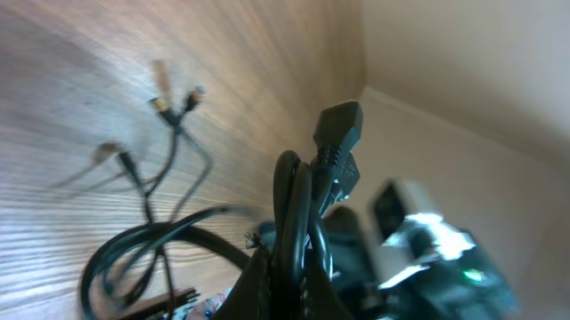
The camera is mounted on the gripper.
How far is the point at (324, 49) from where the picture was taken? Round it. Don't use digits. fifty-nine centimetres
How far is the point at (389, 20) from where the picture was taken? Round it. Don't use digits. sixty-three centimetres
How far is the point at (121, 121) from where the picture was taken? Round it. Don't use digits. twenty-nine centimetres
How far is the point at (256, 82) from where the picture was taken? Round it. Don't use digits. forty-five centimetres
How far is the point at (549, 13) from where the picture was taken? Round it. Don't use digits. forty-three centimetres
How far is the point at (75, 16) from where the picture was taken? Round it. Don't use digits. twenty-one centimetres
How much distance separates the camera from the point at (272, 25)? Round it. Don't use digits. forty-two centimetres
